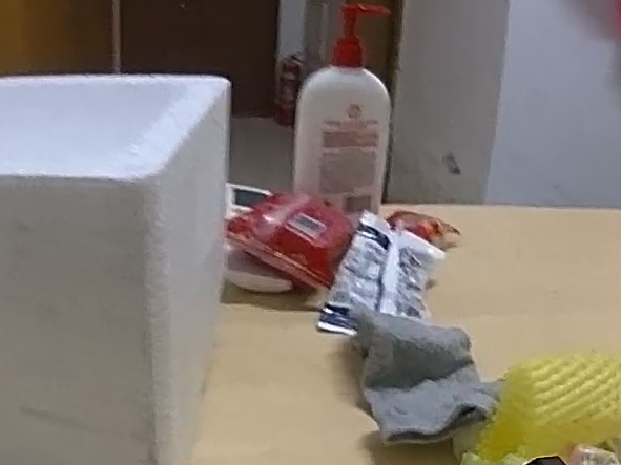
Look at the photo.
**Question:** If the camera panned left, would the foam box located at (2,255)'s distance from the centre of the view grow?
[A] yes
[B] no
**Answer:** [B]

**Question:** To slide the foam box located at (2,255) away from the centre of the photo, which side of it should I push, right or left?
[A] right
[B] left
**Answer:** [A]

